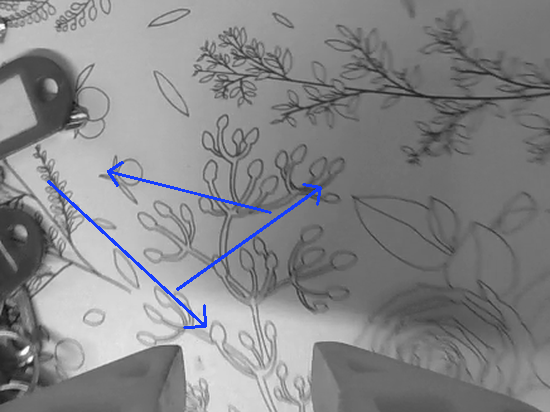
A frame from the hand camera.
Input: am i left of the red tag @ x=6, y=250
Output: No.
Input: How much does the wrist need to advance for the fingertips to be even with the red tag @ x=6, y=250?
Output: 42 millimeters.
